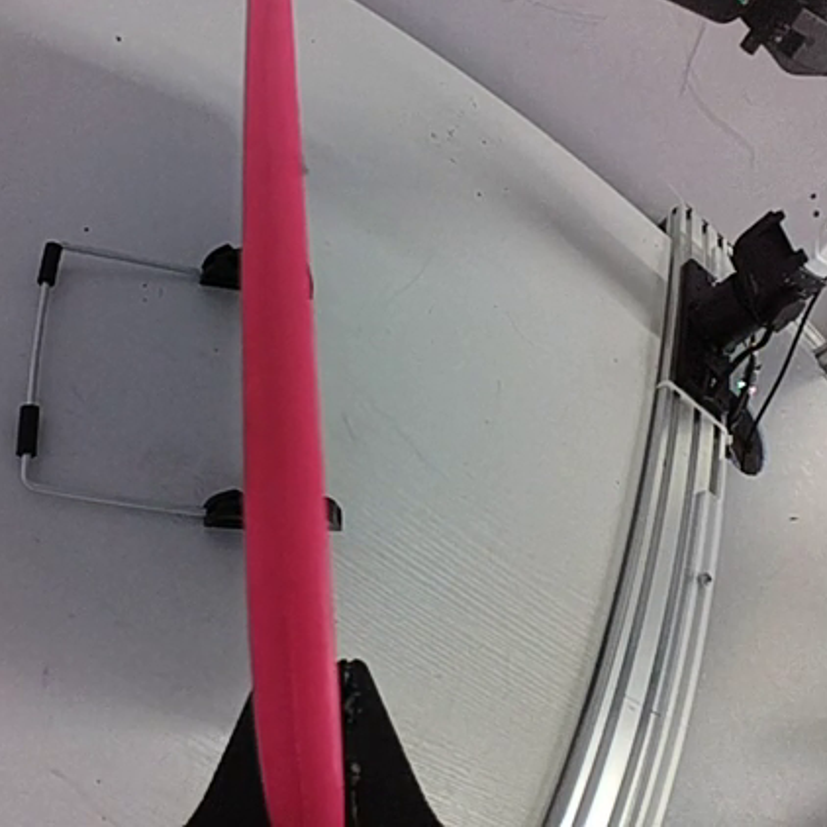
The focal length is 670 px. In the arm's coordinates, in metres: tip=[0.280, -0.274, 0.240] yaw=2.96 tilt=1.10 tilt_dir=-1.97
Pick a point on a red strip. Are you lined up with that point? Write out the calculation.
Red strip: at (287, 528)
Going straight down, the gripper lands at: (133, 719)
Offset right in the image ≈ -0.023 m, after correcting for the viewing angle (in raw pixels, the point is right of the landing spot)
Offset up in the image ≈ 0.007 m
Image right, in the arm's axes = (cos(yaw), sin(yaw)) = (cos(2.96), sin(2.96)) = (-0.984, 0.181)
Image up, in the arm's axes = (-sin(yaw), cos(yaw)) = (-0.181, -0.984)
Move = offset right * image right + offset up * image up = -0.023 * (-0.984, 0.181) + 0.007 * (-0.181, -0.984) = (0.021, -0.011) m
Target = tip + move = (0.280, -0.274) + (0.021, -0.011) = (0.301, -0.285) m
Length of the move = sqrt(0.021^2 + (-0.011)^2) = 0.024 m
Lined up (within 0.02 m)? 0.024 >= 0.02, so no
